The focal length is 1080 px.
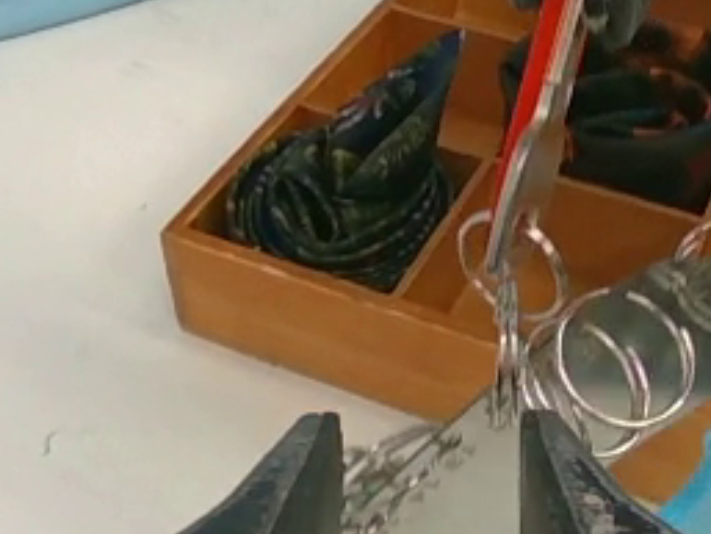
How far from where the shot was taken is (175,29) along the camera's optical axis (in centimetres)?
57.1

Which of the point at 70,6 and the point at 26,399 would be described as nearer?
the point at 26,399

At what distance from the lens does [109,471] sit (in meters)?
0.367

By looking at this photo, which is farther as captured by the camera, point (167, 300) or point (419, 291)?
point (167, 300)

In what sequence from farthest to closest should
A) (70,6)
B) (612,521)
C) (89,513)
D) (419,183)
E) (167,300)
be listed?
(70,6) > (167,300) > (419,183) > (89,513) > (612,521)

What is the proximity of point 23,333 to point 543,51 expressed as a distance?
0.325m

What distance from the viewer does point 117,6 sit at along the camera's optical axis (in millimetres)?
586

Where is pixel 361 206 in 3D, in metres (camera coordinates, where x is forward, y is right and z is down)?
(0.371, 0.002, -0.021)

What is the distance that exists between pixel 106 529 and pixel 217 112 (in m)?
0.229

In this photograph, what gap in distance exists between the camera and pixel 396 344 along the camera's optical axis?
35.8cm

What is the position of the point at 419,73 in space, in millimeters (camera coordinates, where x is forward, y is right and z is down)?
(379, 23, -67)

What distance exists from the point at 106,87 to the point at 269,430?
0.230 meters

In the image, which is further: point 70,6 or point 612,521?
point 70,6

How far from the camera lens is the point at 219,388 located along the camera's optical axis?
0.393m

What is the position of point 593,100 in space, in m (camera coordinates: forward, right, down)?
(0.416, 0.093, -0.064)

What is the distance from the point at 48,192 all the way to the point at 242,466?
0.175 meters

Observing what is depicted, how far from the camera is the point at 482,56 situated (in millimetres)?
471

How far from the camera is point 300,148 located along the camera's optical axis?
1.240 ft

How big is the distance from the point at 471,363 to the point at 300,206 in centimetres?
7.8

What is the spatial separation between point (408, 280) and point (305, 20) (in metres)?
0.257

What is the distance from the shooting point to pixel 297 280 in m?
0.361

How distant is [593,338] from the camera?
164mm

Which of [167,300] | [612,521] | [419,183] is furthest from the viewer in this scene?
[167,300]
